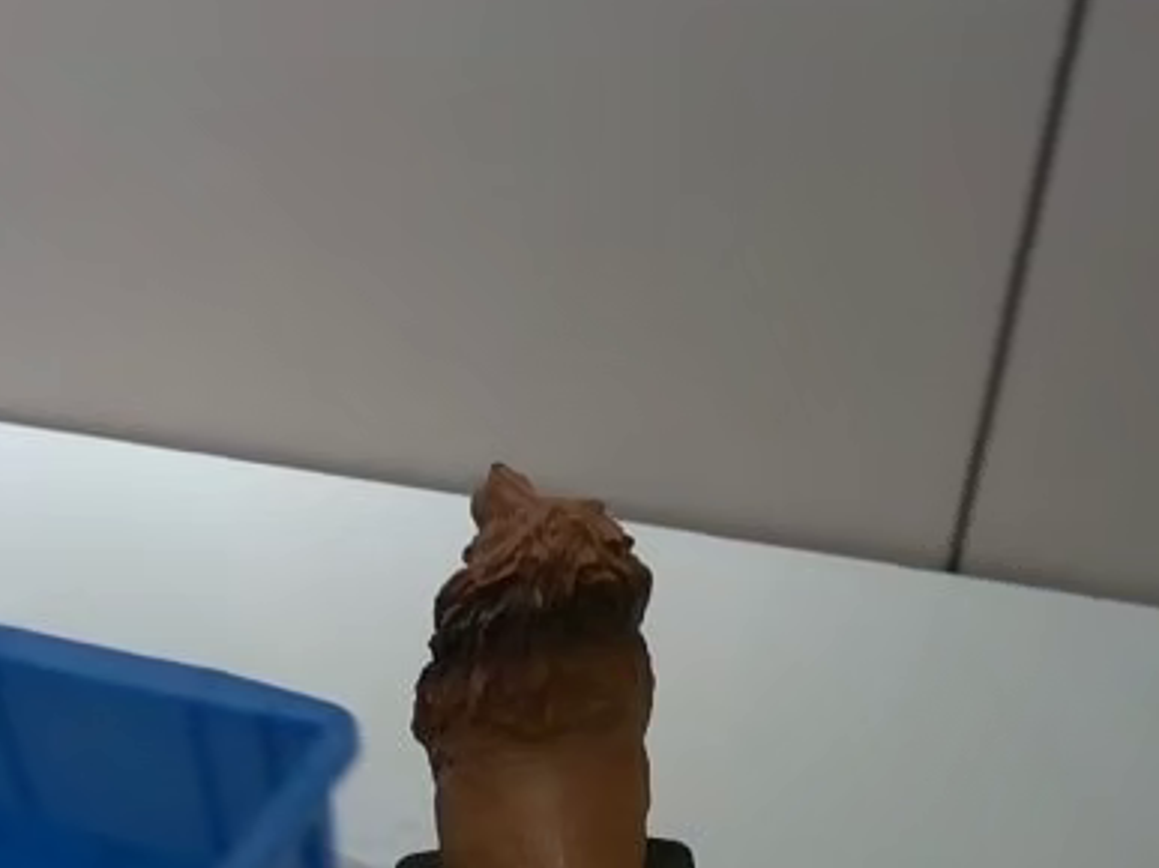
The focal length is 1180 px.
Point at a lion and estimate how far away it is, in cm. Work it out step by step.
Position in the image: (537, 767)
Edge pixels: (435, 795), (648, 802)
Size in pixels = sqrt((648 - 435)^2 + (802 - 795)^2) = 213 px
Physical size: about 2.9 cm
Depth = focal length * physical size / size in pixels = 1180 * 2.9 / 213 = 16.1 cm
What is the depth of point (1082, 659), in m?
0.463
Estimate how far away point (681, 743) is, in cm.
42.5
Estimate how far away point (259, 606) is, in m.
0.497
